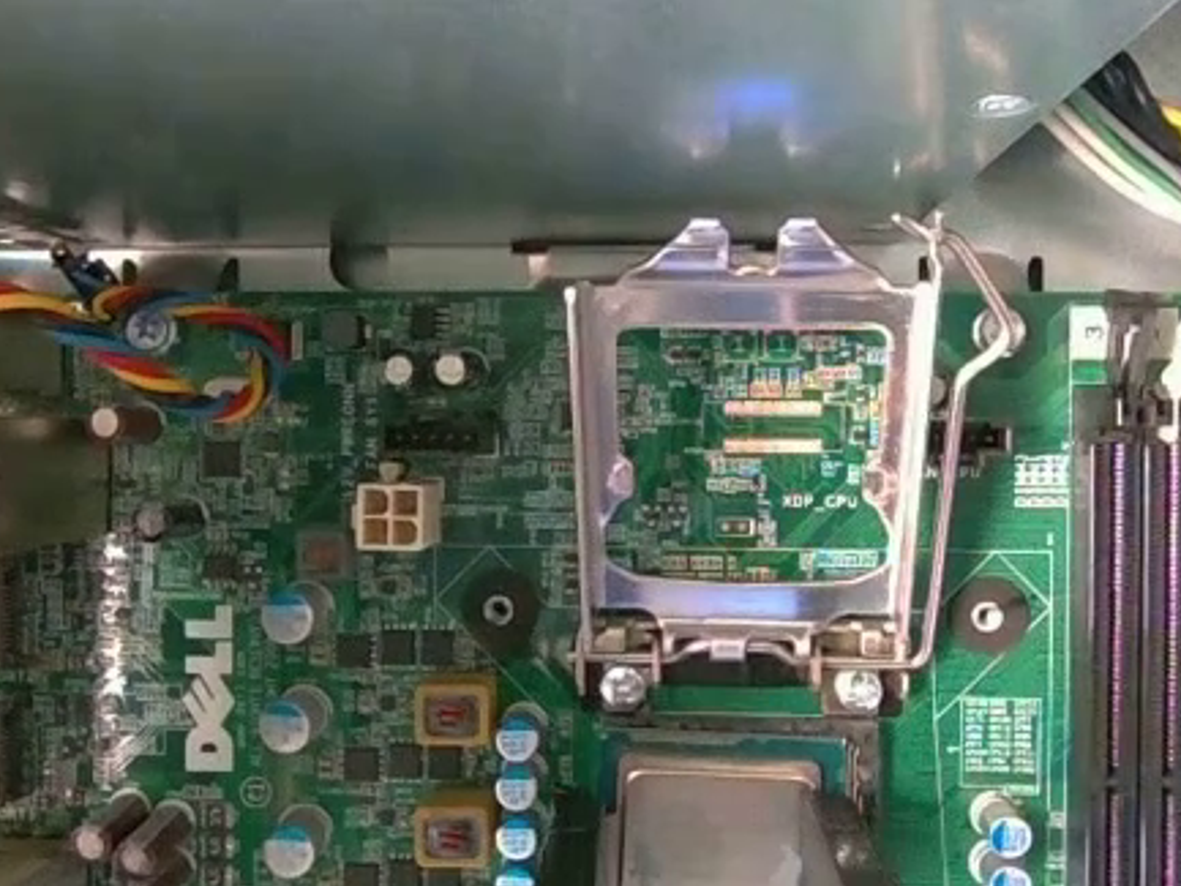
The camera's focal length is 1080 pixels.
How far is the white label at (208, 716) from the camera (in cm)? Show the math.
Physical size ≈ 2.4 cm
Endpoints: (208, 620), (208, 770)
Size in the image = 770 - 620 = 150 px
Depth = focal length · physical size / size in the image = 1080 · 2.4 / 150 = 17.3 cm
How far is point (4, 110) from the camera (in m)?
0.10
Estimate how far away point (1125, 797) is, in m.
0.16
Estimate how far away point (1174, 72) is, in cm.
17.3
